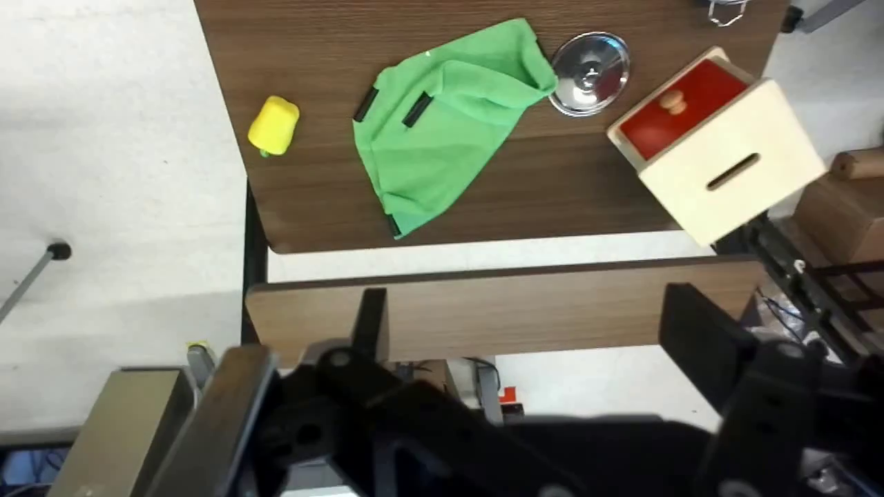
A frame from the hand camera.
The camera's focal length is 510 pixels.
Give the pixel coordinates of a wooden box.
(725, 138)
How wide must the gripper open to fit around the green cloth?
6.0 inches
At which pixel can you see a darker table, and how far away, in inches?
(532, 186), 25.5 inches
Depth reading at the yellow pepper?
21.2 inches
